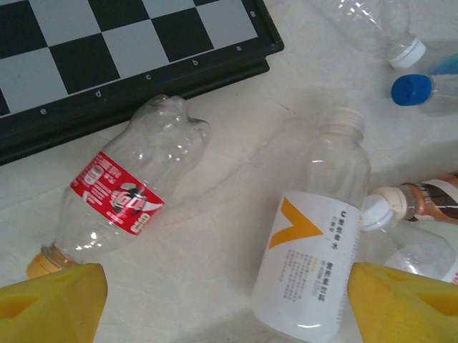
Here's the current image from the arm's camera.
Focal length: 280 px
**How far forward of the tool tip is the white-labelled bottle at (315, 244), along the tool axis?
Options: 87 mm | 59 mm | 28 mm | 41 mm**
87 mm

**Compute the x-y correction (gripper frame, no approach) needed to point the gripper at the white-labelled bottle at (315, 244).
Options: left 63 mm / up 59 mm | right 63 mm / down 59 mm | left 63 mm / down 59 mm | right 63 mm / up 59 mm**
right 63 mm / down 59 mm

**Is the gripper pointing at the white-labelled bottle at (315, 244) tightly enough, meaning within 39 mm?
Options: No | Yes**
No

